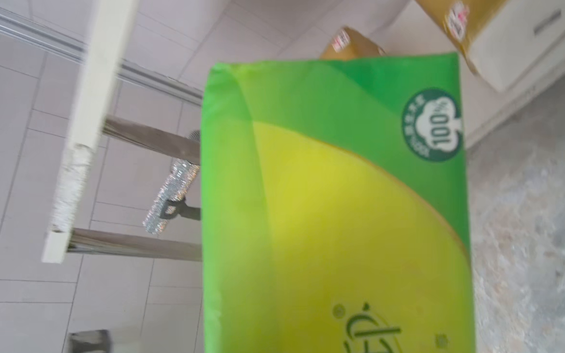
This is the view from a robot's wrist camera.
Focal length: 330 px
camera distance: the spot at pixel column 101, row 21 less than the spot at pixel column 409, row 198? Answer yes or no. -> no
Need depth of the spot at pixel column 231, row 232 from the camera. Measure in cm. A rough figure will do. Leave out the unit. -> 7
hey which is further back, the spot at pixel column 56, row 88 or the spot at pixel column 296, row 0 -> spot at pixel column 56, row 88
